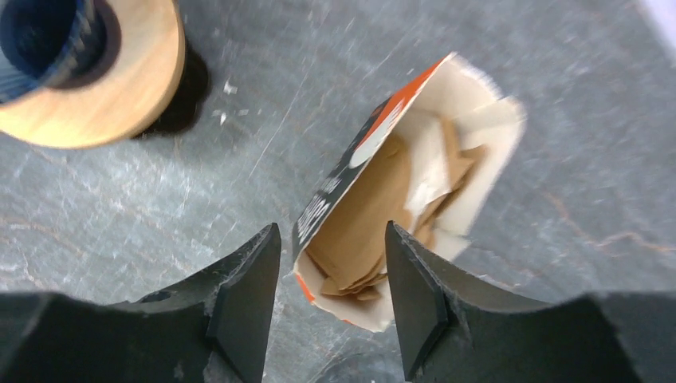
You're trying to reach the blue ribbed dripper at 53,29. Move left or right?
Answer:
left
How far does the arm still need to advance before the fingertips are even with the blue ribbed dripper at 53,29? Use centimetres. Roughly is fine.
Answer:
11
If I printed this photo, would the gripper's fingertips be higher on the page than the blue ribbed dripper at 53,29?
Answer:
nope
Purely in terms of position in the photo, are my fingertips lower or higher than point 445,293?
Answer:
higher
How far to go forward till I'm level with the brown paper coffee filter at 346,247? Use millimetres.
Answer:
21
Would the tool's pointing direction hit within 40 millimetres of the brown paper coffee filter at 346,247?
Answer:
nope
